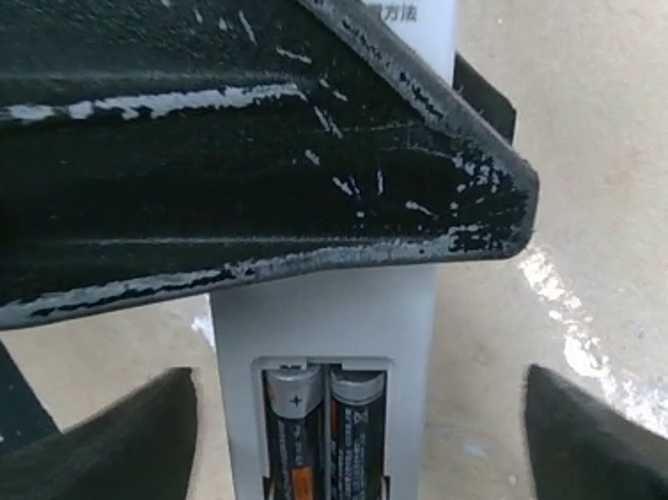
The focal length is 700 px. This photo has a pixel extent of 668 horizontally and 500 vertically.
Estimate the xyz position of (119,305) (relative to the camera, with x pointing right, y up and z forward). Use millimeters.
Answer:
(-26, -7, 87)

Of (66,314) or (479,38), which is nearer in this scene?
(66,314)

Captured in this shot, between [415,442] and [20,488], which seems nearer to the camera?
[20,488]

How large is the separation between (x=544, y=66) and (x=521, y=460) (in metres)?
0.136

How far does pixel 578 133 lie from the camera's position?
0.782ft

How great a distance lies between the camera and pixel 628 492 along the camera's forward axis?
80 millimetres

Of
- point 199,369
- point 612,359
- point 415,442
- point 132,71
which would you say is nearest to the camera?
point 132,71

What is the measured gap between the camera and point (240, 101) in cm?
8.2

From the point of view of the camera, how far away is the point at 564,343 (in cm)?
23.3

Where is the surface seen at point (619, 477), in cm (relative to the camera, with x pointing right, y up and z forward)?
(3.6, -2.9, 8.4)

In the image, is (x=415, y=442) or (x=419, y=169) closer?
(x=419, y=169)

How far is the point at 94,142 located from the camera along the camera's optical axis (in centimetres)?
8.4

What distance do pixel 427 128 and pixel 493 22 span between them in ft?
0.581

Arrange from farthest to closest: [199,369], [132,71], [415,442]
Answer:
[199,369] → [415,442] → [132,71]

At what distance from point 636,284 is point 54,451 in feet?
0.643

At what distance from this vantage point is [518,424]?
0.233 m

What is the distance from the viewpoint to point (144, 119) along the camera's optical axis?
0.083m

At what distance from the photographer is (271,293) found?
0.353 feet

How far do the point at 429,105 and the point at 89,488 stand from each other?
62mm

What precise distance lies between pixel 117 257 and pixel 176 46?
2.7 centimetres

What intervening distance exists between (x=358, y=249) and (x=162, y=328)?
17.6 cm

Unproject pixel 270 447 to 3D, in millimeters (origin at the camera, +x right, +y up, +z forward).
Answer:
(-12, -36, 127)

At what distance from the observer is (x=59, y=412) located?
10.12 inches
